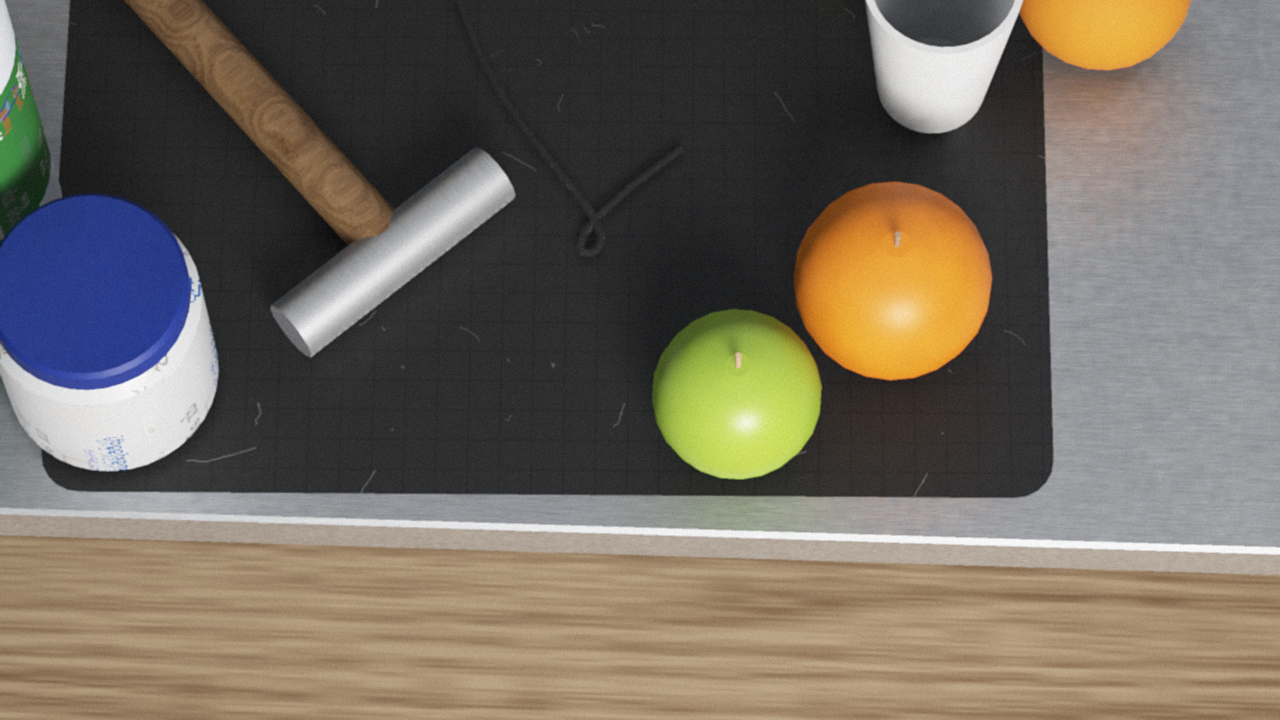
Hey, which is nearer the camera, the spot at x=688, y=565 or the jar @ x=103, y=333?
The jar @ x=103, y=333
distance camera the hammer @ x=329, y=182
189 cm
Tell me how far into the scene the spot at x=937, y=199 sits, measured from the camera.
184 cm
